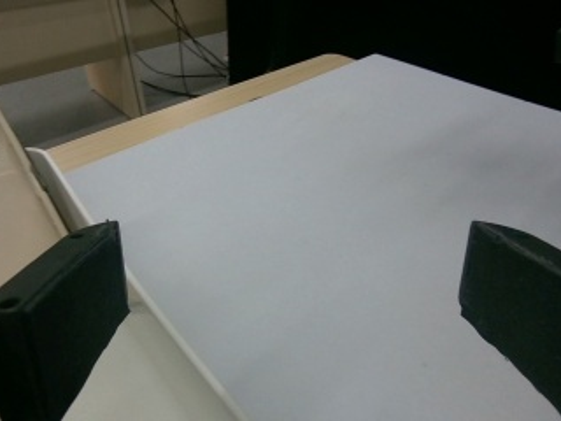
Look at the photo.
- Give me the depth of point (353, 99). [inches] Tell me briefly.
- Maybe 21.2 in.
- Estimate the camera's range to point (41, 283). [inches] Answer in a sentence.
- I'd say 2.5 in.
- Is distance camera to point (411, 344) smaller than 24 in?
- Yep
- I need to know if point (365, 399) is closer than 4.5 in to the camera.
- Nope
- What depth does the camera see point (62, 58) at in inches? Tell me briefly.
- Approximately 57.8 in.
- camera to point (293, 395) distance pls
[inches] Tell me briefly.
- Approximately 8.7 in.
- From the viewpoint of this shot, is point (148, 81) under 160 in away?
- Yep
